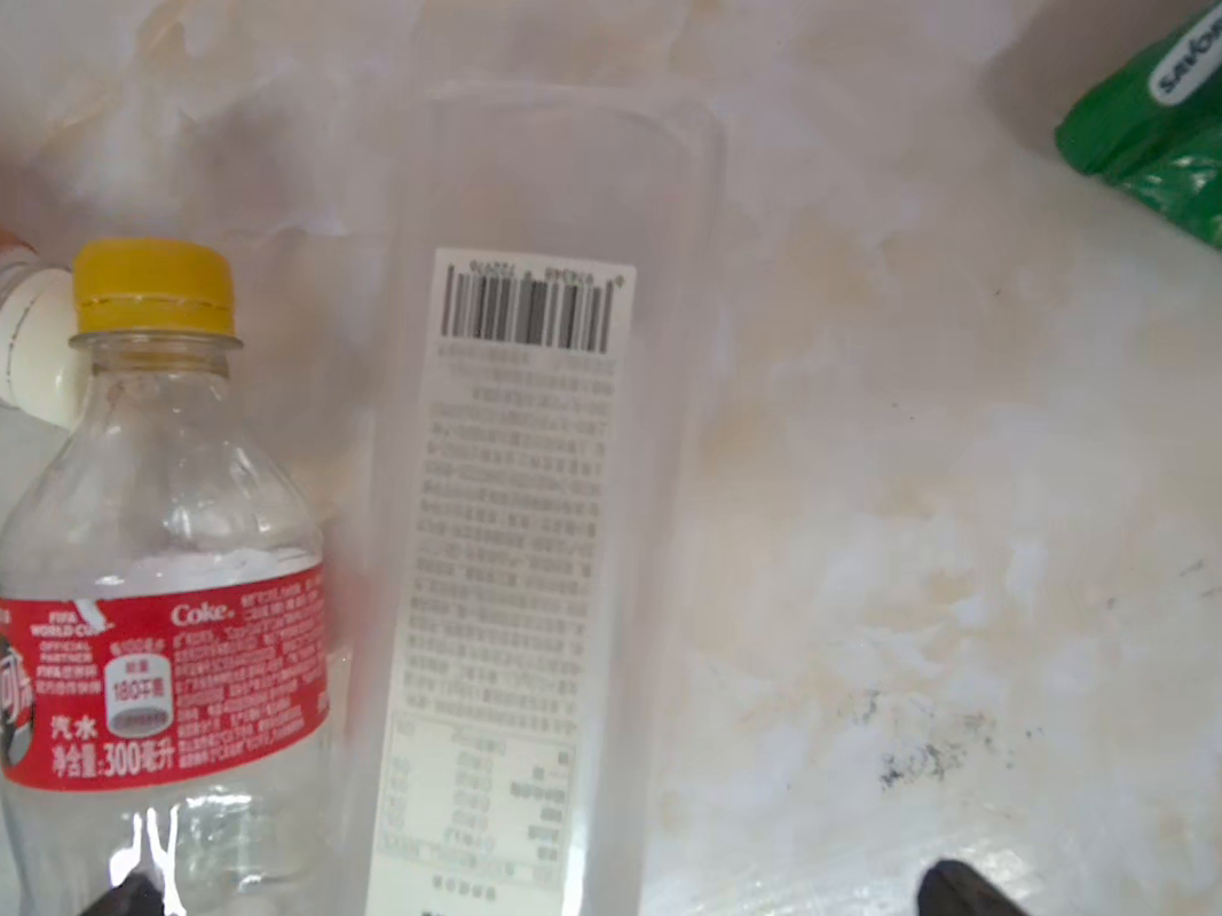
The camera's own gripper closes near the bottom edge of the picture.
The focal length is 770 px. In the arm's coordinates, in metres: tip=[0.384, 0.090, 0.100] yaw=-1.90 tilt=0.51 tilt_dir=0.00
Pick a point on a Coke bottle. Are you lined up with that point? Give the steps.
Coke bottle: at (163, 650)
Where the gripper would land: (566, 796)
Gap right in the image ≈ -0.071 m
Gap up in the image ≈ 0.021 m
Image right, in the arm's axes = (cos(yaw), sin(yaw)) = (cos(-1.90), sin(-1.90)) = (-0.323, -0.946)
Image up, in the arm's axes = (-sin(yaw), cos(yaw)) = (0.946, -0.323)
Move = gap right · image right + gap up · image up = -0.071 · (-0.323, -0.946) + 0.021 · (0.946, -0.323) = (0.043, 0.060) m
Goal = tip + move = (0.384, 0.090) + (0.043, 0.060) = (0.427, 0.150) m
Length of the move = √(0.043² + 0.060²) = 0.074 m
Lined up (within 0.02 m)? 0.074 ≥ 0.02, so no
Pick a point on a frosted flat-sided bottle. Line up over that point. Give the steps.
Frosted flat-sided bottle: at (518, 591)
Where the gripper would land: (566, 796)
Gap right in the image ≈ -0.008 m
Gap up in the image ≈ 0.032 m
Image right, in the arm's axes = (cos(yaw), sin(yaw)) = (cos(-1.90), sin(-1.90)) = (-0.323, -0.946)
Image up, in the arm's axes = (-sin(yaw), cos(yaw)) = (0.946, -0.323)
Move = gap right · image right + gap up · image up = -0.008 · (-0.323, -0.946) + 0.032 · (0.946, -0.323) = (0.033, -0.003) m
Goal = tip + move = (0.384, 0.090) + (0.033, -0.003) = (0.417, 0.087) m
Length of the move = √(0.033² + (-0.003)²) = 0.033 m
Lined up already (within 0.02 m)? 0.033 ≥ 0.02, so no
